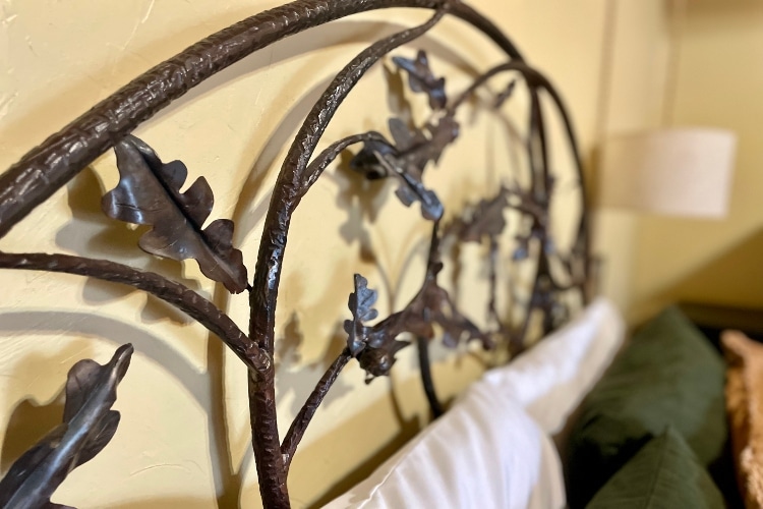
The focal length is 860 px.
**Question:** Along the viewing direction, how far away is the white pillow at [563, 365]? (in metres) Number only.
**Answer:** 1.9

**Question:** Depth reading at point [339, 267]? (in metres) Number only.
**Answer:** 1.4

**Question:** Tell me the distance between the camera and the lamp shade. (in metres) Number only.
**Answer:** 2.3

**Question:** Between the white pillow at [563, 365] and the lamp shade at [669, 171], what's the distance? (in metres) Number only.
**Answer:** 0.7

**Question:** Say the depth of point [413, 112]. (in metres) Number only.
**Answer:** 1.5

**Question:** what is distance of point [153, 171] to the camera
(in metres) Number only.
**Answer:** 1.0

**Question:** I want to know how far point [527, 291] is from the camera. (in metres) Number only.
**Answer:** 2.1

